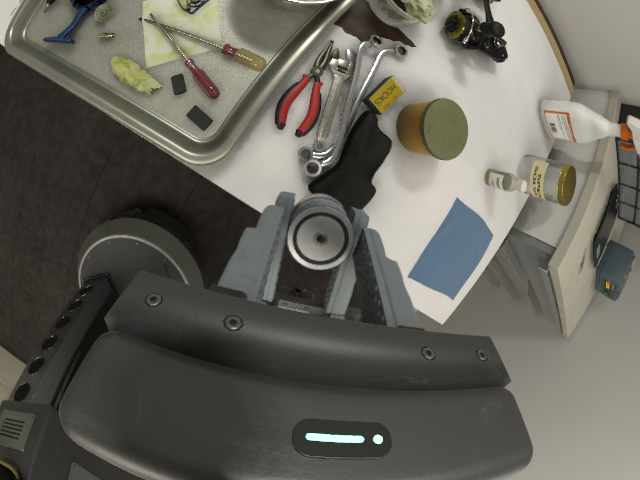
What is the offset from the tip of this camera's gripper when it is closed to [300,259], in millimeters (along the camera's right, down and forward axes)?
(-11, 16, -3)

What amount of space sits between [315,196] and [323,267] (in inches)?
1.77

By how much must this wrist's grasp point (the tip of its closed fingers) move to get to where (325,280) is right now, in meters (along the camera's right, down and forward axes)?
(0.027, 0.205, 1.159)

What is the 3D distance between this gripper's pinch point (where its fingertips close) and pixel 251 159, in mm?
198

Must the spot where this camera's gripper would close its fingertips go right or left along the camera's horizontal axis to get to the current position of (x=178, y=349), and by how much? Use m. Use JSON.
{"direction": "left", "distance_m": 0.030}

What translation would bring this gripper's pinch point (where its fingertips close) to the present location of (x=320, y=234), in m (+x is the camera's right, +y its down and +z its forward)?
(0.000, 0.002, -0.007)

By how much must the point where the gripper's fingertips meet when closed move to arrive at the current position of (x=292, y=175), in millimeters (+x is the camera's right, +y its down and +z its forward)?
(-35, -77, 177)

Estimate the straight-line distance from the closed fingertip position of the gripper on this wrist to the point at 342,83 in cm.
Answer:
24.2

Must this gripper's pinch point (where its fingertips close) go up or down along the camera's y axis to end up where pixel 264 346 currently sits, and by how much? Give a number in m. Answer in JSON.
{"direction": "down", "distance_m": 0.028}

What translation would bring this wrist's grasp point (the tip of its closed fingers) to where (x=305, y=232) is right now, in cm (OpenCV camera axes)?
(-0.8, 0.1, -0.7)

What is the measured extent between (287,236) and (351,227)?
0.035 m

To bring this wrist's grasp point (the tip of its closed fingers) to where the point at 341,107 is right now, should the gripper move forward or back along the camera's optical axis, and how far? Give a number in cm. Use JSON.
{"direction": "forward", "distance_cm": 16.1}

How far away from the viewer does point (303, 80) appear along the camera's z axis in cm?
28.1

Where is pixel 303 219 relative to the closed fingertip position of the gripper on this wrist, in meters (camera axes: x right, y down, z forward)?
(-0.009, -0.006, -0.010)

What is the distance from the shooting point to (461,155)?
0.396m

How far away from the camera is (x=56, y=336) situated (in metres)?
0.425

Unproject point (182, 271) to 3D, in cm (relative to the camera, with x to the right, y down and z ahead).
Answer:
(-46.8, 10.7, 82.4)

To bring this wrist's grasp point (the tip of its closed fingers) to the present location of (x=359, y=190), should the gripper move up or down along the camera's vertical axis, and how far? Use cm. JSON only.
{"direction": "up", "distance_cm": 6.0}

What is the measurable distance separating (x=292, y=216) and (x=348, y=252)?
0.041 metres

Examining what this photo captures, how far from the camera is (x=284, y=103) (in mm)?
285
